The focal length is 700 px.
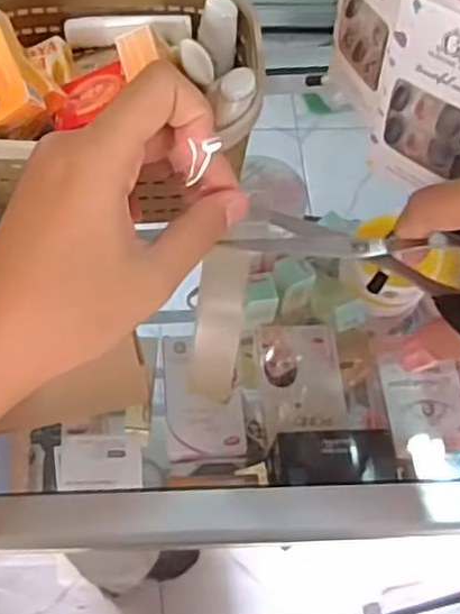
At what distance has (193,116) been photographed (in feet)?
0.881

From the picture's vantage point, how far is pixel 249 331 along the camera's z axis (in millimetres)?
682

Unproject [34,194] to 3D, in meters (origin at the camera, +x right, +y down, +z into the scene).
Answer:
(-0.073, -0.042, 0.250)

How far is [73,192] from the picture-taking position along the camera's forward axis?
0.796 feet

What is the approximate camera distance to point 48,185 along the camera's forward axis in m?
0.248

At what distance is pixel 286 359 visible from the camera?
26.35 inches

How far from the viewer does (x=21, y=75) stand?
410 mm

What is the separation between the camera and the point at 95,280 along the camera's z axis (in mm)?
250

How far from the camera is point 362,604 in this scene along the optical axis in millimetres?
1305

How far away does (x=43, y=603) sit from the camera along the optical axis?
1.326 meters

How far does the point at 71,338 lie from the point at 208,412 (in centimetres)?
40.4

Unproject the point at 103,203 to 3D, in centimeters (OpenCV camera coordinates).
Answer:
(-4.6, -3.8, 24.6)

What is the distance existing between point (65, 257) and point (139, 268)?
3.2 centimetres

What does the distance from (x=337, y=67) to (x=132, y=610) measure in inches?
45.92

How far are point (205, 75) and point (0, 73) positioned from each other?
13.6 cm

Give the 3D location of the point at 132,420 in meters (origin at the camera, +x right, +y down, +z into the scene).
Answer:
(-0.123, 0.139, 0.871)
